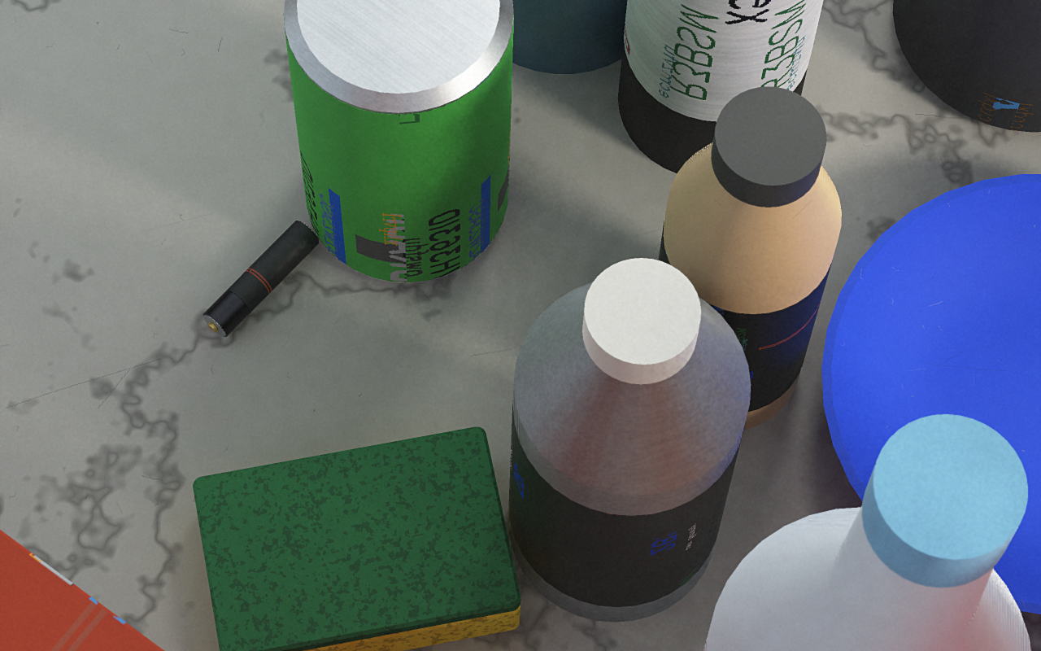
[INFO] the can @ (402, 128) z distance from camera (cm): 76.9
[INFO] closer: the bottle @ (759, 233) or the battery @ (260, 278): bottle
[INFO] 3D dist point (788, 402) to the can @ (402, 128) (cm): 16.7
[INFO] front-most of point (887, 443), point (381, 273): point (887, 443)
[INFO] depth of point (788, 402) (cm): 85.4
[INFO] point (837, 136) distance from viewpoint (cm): 89.4
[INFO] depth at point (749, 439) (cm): 84.9
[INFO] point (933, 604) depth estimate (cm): 54.2
